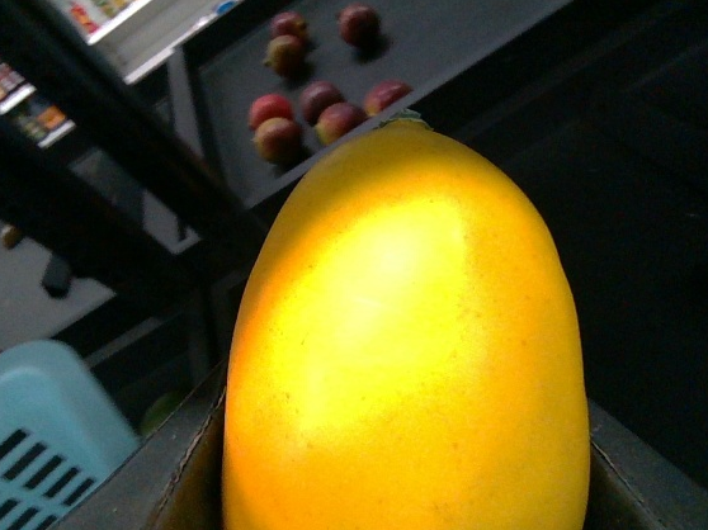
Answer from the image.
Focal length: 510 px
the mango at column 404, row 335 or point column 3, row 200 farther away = point column 3, row 200
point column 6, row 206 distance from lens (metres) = 0.566
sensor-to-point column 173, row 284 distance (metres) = 0.744
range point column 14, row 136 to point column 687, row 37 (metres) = 0.823
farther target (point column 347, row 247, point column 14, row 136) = point column 14, row 136
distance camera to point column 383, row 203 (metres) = 0.068
